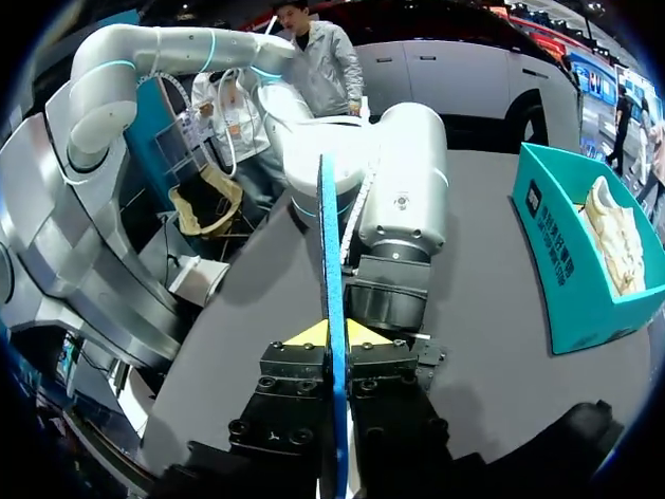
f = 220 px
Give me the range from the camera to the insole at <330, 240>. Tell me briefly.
About 0.11 m from the camera.
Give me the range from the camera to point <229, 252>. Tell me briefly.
About 1.83 m from the camera.
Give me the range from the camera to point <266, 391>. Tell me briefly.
About 0.07 m from the camera.
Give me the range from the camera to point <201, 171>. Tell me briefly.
About 1.76 m from the camera.
